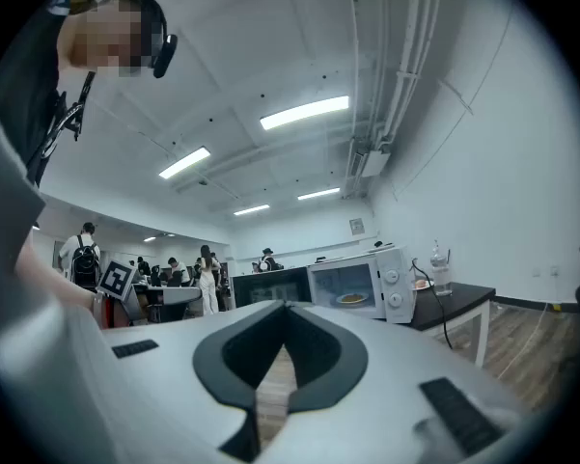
Given the spot at pixel 376,177 and the plate at 351,298, return the one closer to the camera. Reply in plain English.
=> I'd say the plate at 351,298.
Find which of the spot at pixel 203,205 and the spot at pixel 287,118 lies farther from the camera. Reply in plain English.
=> The spot at pixel 203,205 sits farther back.
How much distance separates the camera from the spot at pixel 340,171? Roughly is fine. Reply in plain English.
=> 3.9 m.
Report the depth value at the spot at pixel 371,266. Roughly is fine. Reply in plain English.
=> About 0.5 m.
How much distance separates the camera from the spot at pixel 359,195? Roughly is fine. Reply in plain English.
=> Looks like 4.8 m.
i need the depth for the spot at pixel 323,122
Roughly is fine. Reply in plain English.
=> About 2.4 m from the camera.
